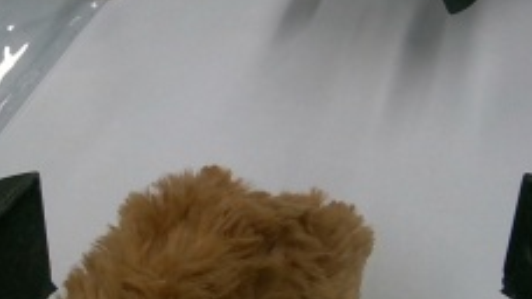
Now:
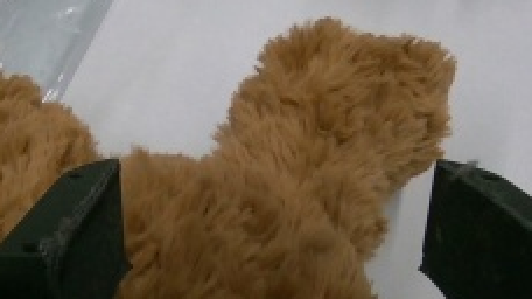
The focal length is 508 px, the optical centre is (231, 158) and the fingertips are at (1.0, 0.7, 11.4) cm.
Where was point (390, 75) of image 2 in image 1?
[280, 253]
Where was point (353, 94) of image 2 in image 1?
[221, 282]
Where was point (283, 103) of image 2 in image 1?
[125, 289]
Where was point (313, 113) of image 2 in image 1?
out of view
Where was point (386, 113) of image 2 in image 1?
out of view
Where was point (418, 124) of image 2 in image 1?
out of view
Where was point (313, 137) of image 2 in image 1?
out of view
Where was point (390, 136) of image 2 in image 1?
out of view
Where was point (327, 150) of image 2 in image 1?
out of view
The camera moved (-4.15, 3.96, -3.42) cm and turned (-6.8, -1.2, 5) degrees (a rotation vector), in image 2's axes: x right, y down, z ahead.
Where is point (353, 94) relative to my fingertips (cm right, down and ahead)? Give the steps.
In image 1: (221, 282)
Lens distortion: small
Without the rotation = (221, 282) rotated by (6.8, 1.2, -5) degrees = (240, 220)
Disparity in y = 220 - 94 = 126 px
Pixels from centre = 220 - 158 = 62 px
Depth = (focal length * move down - pixels from centre * move ahead) / disparity = (508 * 3.96 - 62 * (-3.42)) / 126 = (2011.68 - (-212.04)) / 126 = 2223.72 / 126 = 17.6 cm
Right of the camera = (x - centre x) * depth / focal length = (353 - 231) * 17.6 / 508 = 4.2 cm
Down from the camera = (y - centre y) * depth / focal length = (94 - 158) * 17.6 / 508 = -2.2 cm
Offset = (right, down, depth) - fingertips = (4.2, -2.2, 17.6) - (1.0, 0.7, 11.4) = (3.2, -2.9, 6.2) cm
Would the fingertips close on that exact spot? no
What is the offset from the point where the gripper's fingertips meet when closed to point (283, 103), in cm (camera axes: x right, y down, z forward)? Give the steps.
In image 1: (125, 289)
Lens distortion: small
Without the rotation = (125, 289) rotated by (6.8, 1.2, -5) degrees = (147, 234)
Disparity in x = 147 - 283 = -136 px
Pixels from centre = 147 - 231 = -84 px
Depth = (focal length * move right - pixels from centre * move ahead) / disparity = (508 * (-4.15) - (-84) * (-3.42)) / (-136) = (-2108.2 - 287.28) / (-136) = -2395.48 / (-136) = 17.6 cm
Right of the camera = (x - centre x) * depth / focal length = (283 - 231) * 17.6 / 508 = 1.8 cm
Down from the camera = (y - centre y) * depth / focal length = (103 - 158) * 17.6 / 508 = -1.9 cm
Offset = (right, down, depth) - fingertips = (1.8, -1.9, 17.6) - (1.0, 0.7, 11.4) = (0.8, -2.6, 6.2) cm
Would the fingertips close on that exact spot? no
